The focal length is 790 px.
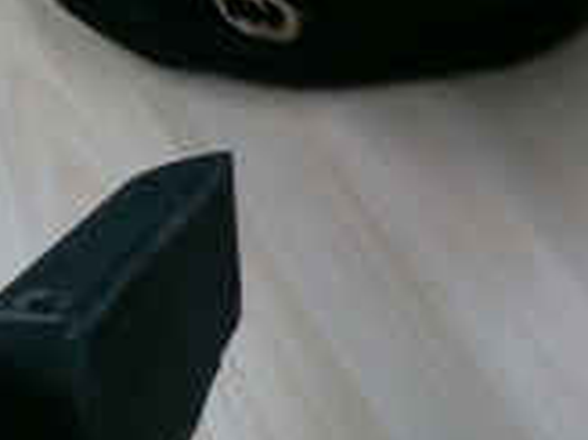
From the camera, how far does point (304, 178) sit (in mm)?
229

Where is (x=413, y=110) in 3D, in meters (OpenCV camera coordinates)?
(0.036, -0.033, 0.234)

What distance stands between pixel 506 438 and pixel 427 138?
8.8 cm

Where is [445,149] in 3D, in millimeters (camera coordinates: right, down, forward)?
(44, -20, 226)

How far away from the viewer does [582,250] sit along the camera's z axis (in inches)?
8.01

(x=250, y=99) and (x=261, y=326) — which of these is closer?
(x=261, y=326)

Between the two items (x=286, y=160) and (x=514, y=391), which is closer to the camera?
(x=514, y=391)

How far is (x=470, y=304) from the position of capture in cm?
20.2

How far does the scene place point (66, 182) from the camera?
0.242 meters

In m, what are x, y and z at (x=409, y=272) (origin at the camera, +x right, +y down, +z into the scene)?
(0.031, 0.014, 0.209)

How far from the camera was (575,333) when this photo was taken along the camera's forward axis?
194mm

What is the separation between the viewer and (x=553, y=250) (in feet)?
0.672

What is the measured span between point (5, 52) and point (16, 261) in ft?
0.255

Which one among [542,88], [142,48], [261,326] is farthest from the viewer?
[142,48]

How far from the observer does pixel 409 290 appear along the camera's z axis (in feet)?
0.679

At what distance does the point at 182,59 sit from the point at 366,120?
2.40 inches

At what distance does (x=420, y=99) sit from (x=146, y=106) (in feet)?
0.273

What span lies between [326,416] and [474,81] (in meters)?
0.109

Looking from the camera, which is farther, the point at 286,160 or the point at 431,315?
the point at 286,160

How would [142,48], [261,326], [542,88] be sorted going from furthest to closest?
[142,48], [542,88], [261,326]

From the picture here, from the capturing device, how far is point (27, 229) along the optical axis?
0.774ft

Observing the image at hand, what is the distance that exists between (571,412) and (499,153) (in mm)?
76

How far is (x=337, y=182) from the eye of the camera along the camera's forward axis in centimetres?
22.7
